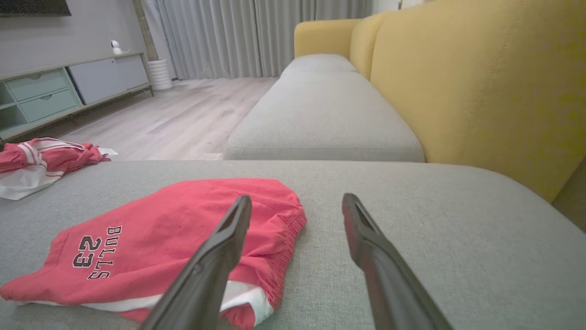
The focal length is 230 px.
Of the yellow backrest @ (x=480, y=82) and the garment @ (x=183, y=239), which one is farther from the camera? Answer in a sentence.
The yellow backrest is the farther one.
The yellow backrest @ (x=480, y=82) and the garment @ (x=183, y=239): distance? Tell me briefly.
Just about 58.3 centimeters.
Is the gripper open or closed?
It is open.
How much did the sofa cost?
Can't tell from the photo.
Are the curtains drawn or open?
The curtains are drawn shut.
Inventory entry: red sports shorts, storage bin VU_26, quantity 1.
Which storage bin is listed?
The listed storage bin is VU_26.
